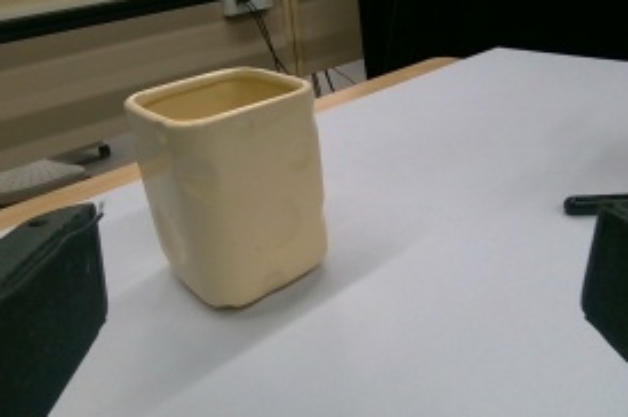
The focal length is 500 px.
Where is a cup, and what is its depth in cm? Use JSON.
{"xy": [228, 184], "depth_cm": 23.3}
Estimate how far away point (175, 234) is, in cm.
26.5
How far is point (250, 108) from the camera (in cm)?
22.4
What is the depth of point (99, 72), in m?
1.427
